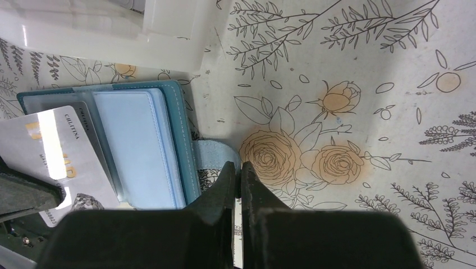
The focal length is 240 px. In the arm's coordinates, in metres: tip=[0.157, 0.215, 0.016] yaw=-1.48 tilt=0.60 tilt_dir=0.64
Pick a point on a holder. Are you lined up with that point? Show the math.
Holder: at (140, 145)
Spot straight below the gripper: (245, 158)
Gap right in the image ≈ -0.073 m
Gap up in the image ≈ 0.004 m
Image right, in the arm's axes = (cos(yaw), sin(yaw)) = (cos(-1.48), sin(-1.48)) = (0.091, -0.996)
Image up, in the arm's axes = (-sin(yaw), cos(yaw)) = (0.996, 0.091)
Move = gap right * image right + gap up * image up = -0.073 * (0.091, -0.996) + 0.004 * (0.996, 0.091) = (-0.003, 0.073) m
New position = tip + move = (0.157, 0.215) + (-0.003, 0.073) = (0.154, 0.288) m
Distance to move = sqrt((-0.003)^2 + 0.073^2) = 0.073 m
Lined up (within 0.02 m)? 0.073 >= 0.02, so no
